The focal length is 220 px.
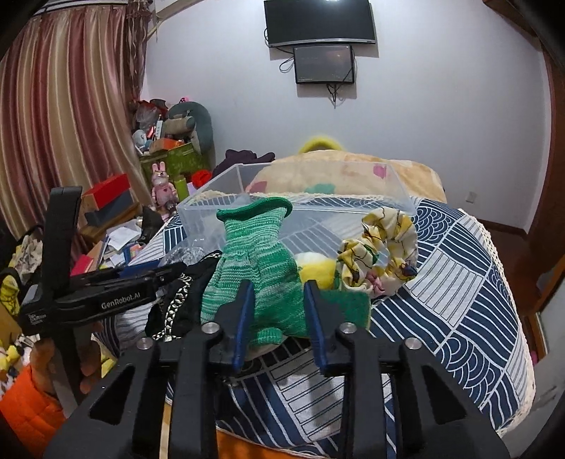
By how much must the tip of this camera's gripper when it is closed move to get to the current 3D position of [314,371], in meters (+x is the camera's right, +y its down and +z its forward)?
(0.027, 0.064, 0.006)

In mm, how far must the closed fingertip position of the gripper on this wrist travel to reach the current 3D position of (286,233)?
96

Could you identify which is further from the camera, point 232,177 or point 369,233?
point 232,177

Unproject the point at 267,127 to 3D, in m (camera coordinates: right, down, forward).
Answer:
(-0.067, -0.829, 1.546)

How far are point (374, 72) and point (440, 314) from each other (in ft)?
5.08

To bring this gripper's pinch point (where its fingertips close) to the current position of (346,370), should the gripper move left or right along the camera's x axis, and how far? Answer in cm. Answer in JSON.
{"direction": "right", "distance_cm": 2.3}

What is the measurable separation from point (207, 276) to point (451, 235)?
27.5 centimetres

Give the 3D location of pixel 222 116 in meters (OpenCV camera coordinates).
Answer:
(-0.444, -0.980, 1.590)

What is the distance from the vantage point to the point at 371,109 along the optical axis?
1.22 m

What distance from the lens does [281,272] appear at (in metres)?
0.11

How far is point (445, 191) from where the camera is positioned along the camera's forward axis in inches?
51.52

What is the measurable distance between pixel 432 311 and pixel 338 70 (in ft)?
4.87

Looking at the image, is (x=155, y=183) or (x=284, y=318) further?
(x=155, y=183)

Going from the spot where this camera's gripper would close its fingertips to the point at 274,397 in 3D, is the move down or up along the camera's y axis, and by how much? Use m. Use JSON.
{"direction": "down", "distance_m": 0.078}

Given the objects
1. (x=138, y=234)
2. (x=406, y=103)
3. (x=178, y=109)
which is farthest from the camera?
(x=178, y=109)

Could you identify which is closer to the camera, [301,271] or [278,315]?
[278,315]

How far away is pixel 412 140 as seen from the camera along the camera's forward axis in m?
1.22

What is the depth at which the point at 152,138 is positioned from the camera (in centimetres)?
152.2

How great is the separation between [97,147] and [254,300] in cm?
194.0

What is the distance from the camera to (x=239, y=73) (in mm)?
1334

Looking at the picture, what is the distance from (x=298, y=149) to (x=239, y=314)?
5.403ft

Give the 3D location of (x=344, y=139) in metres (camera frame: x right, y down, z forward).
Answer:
(0.491, -0.681, 1.415)

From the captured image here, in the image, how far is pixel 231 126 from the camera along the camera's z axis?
5.317 ft

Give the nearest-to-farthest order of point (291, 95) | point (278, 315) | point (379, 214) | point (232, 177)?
point (278, 315), point (379, 214), point (232, 177), point (291, 95)

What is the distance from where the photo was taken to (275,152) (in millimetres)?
1645

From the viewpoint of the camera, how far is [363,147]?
1.40 m

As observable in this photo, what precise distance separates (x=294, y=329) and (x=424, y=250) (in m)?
0.20
